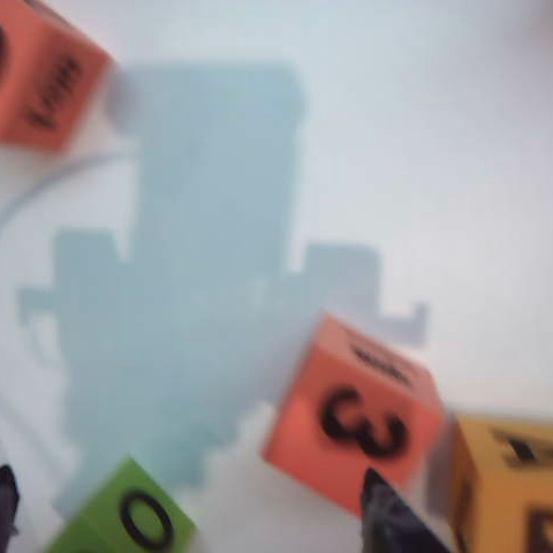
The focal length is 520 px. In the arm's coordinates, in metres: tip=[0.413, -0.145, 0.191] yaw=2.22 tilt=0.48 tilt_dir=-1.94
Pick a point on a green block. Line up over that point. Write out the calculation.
Green block: at (138, 519)
Where the gripper would land: (304, 328)
Gap right in the image ≈ -0.072 m
Gap up in the image ≈ -0.092 m
Image right, in the arm's axes = (cos(yaw), sin(yaw)) = (cos(2.22), sin(2.22)) = (-0.605, 0.797)
Image up, in the arm's axes = (-sin(yaw), cos(yaw)) = (-0.797, -0.605)
Move = gap right × image right + gap up × image up = -0.072 × (-0.605, 0.797) + (-0.092) × (-0.797, -0.605) = (0.117, -0.002) m
New position = tip + move = (0.413, -0.145) + (0.117, -0.002) = (0.530, -0.147) m
Length of the move = √(0.117² + (-0.002)²) = 0.117 m
Lined up before moving (within 0.02 m)? 0.117 ≥ 0.02, so no
